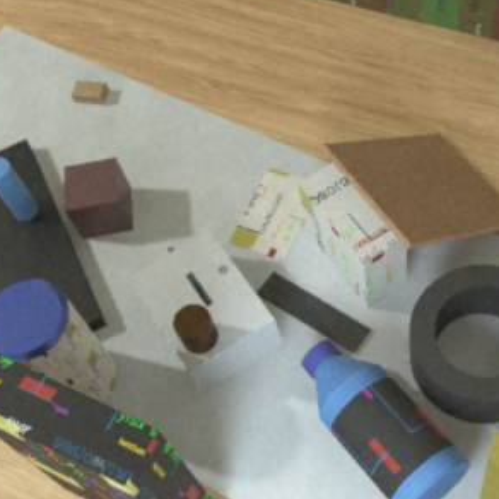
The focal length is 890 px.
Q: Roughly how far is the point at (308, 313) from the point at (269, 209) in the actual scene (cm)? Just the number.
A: 11.4
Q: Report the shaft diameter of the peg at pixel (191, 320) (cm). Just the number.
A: 2.9
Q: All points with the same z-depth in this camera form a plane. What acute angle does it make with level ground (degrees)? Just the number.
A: 33
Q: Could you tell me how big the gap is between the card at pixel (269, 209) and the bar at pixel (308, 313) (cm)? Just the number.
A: 1.3
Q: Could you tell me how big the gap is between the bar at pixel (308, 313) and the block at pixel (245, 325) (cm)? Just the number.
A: 0.6
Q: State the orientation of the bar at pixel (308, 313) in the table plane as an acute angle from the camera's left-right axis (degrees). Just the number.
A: 38
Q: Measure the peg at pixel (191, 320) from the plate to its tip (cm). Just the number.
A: 2.9
